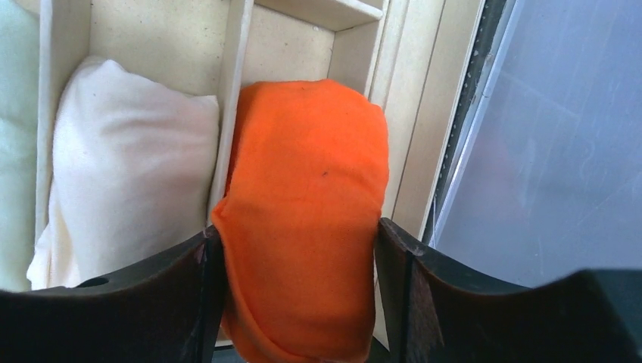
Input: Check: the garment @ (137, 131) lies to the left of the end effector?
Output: yes
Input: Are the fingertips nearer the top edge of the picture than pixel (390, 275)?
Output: yes
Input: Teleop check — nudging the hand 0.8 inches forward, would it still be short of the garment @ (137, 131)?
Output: no
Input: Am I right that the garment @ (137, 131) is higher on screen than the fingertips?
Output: yes
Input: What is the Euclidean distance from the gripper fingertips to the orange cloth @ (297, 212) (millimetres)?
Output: 30 millimetres
